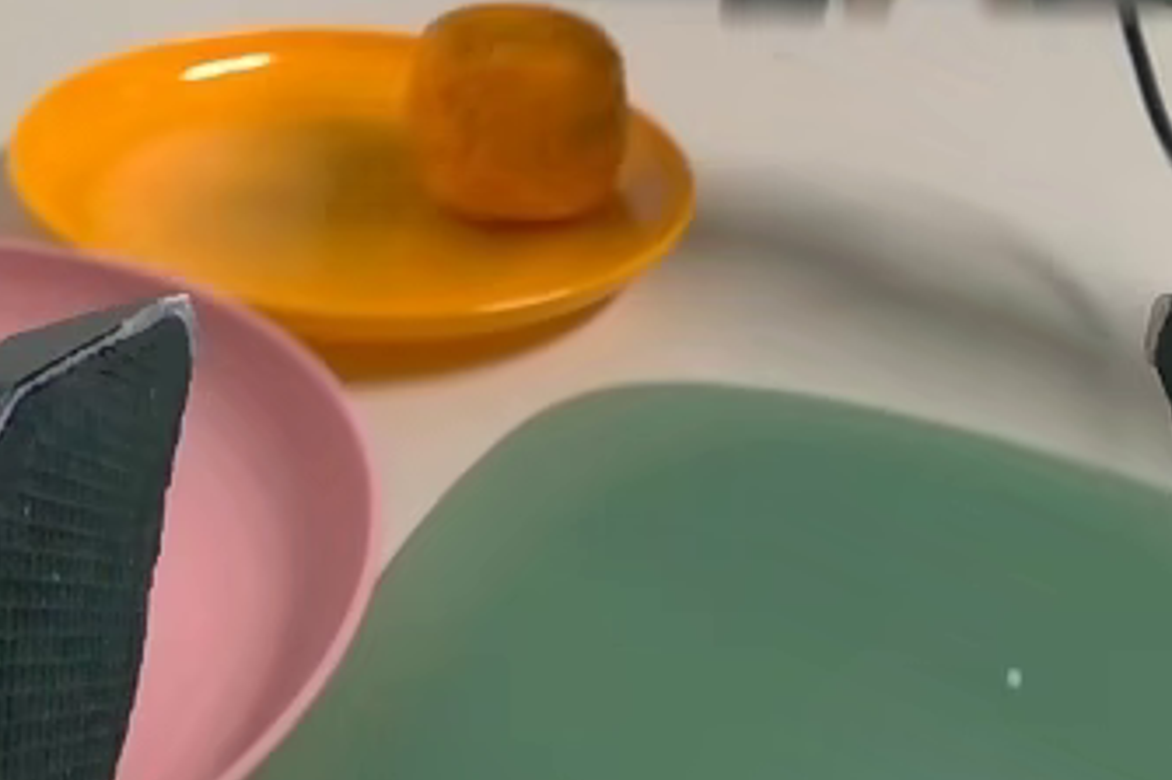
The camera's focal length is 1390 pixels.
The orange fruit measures sixty-three millimetres across.
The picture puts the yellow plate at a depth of four hundred ten millimetres.
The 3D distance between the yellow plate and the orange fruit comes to ninety-four millimetres.
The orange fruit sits three hundred eighty-two millimetres from the camera.
